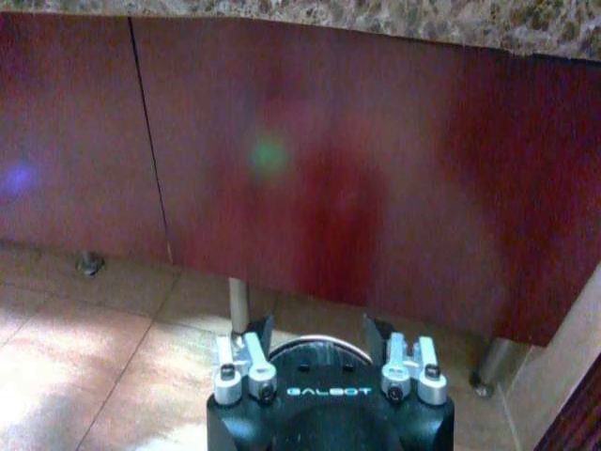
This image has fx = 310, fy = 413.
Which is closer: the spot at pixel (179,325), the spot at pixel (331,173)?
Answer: The spot at pixel (331,173), it seems.
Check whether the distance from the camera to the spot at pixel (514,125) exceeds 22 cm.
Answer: yep
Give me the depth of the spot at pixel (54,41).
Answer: The camera is 49.0 cm from the spot at pixel (54,41).
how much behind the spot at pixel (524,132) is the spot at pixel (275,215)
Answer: Estimated 12.9 cm.
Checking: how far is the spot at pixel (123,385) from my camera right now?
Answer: Close to 69.5 cm.
